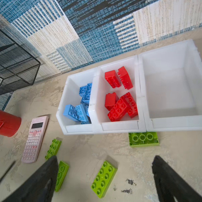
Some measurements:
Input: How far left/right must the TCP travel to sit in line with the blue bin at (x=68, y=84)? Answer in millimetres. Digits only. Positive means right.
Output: -121
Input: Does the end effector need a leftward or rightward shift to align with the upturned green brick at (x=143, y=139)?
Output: right
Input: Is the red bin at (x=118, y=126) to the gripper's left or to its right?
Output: right
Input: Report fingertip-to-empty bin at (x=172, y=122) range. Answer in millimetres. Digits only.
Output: 193
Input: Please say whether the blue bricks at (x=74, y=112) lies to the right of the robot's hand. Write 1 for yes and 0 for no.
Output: 0
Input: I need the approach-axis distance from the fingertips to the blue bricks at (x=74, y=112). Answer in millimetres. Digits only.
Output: 242
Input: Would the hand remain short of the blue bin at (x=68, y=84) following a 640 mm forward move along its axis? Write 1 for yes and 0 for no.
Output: 0
